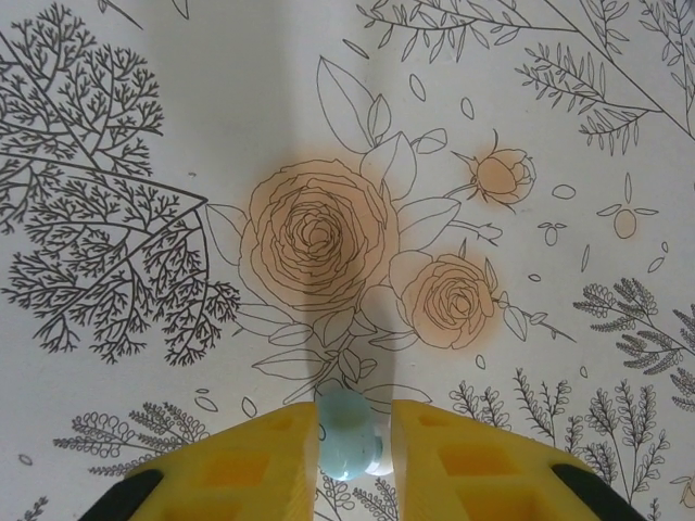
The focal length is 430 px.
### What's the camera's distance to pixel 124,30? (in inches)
Around 3.7 in.

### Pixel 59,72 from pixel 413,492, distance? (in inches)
About 4.3 in, straight-line.

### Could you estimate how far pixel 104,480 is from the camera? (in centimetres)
The depth is 9.8 cm.

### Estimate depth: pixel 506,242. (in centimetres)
12.3 cm or so.

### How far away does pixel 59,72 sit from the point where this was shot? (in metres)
0.091 m.

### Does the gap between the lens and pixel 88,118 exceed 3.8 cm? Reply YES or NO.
YES

